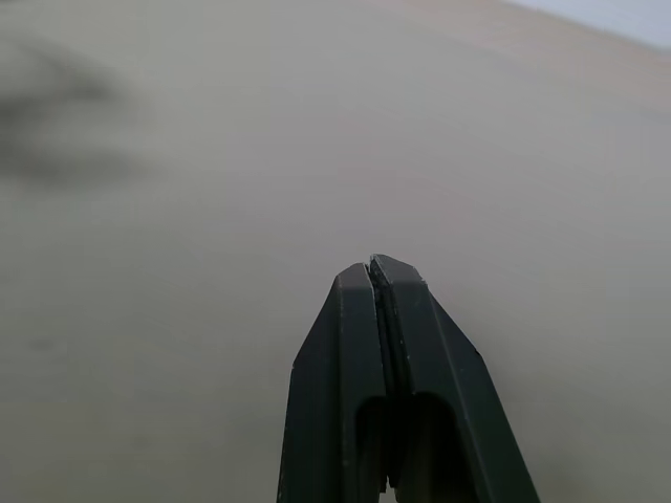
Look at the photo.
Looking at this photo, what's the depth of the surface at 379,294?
Roughly 3.0in.

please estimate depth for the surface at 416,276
I'd say 3.1in.

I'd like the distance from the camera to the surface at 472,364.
2.5in from the camera.

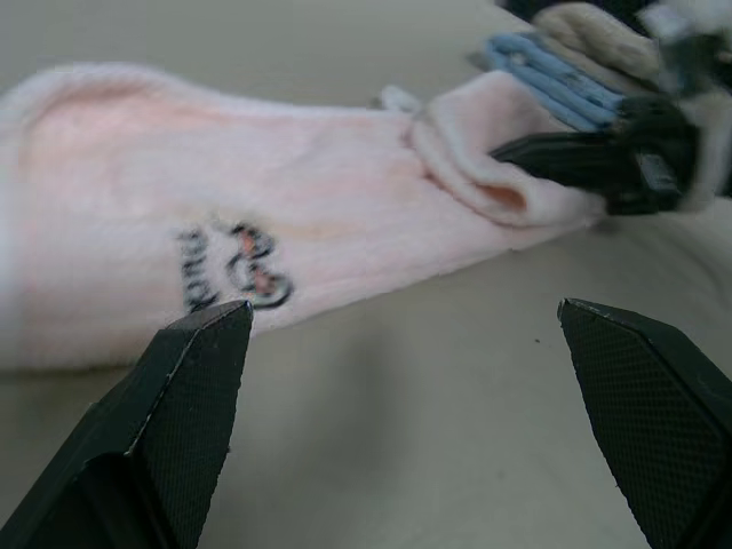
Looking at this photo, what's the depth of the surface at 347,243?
Roughly 7.0in.

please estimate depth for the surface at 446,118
I'd say 9.8in.

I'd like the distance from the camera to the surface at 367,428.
5.5in from the camera.

